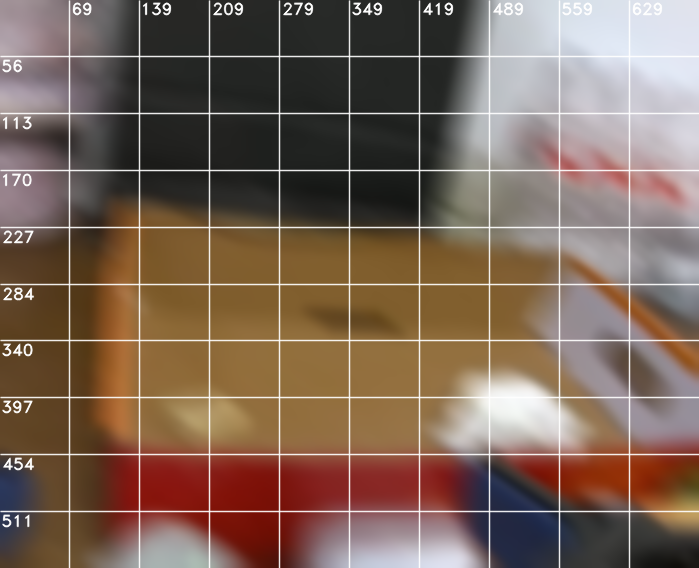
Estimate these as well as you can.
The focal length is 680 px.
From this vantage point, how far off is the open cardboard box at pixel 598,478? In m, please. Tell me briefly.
About 0.273 m from the camera.
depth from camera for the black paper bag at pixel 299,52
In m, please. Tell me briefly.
About 0.462 m.
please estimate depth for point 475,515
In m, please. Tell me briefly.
Depth: 0.137 m.
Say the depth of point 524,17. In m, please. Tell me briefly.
0.586 m.
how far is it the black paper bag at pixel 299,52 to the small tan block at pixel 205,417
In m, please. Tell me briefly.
0.272 m or so.
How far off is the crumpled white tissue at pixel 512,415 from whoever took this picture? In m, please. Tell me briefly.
0.357 m, roughly.
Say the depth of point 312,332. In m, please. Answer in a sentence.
I'd say 0.451 m.
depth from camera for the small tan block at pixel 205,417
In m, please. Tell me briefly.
About 0.321 m.
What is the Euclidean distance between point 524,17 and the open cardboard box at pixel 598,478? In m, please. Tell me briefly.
Close to 0.458 m.
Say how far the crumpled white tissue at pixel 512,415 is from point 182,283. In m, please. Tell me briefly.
About 0.218 m, straight-line.
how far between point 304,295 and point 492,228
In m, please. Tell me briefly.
Roughly 0.223 m in a straight line.
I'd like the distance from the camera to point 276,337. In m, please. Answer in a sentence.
It's 0.433 m away.
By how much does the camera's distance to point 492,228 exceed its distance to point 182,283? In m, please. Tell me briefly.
Roughly 0.175 m.
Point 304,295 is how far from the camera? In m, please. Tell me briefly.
Around 0.451 m.
